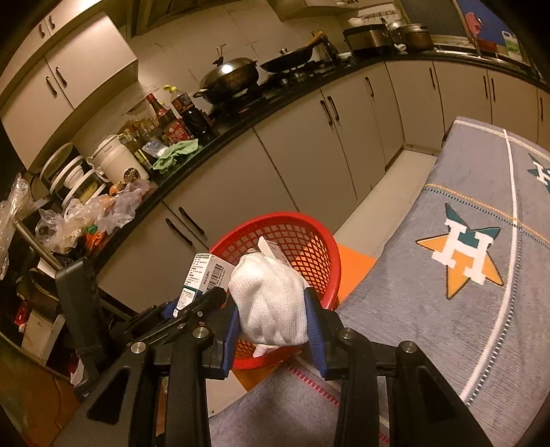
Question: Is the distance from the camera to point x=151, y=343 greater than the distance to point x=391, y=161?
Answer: No

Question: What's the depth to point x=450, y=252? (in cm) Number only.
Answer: 14.3

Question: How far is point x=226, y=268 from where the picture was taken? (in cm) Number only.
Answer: 21.4

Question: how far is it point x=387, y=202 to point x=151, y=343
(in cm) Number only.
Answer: 131.7

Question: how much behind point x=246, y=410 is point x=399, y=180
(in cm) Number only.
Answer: 104.5

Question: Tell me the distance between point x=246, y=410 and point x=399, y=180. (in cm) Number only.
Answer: 146.8

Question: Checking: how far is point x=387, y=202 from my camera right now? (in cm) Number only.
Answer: 113.3

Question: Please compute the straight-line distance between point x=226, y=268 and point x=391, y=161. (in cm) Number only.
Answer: 152.2

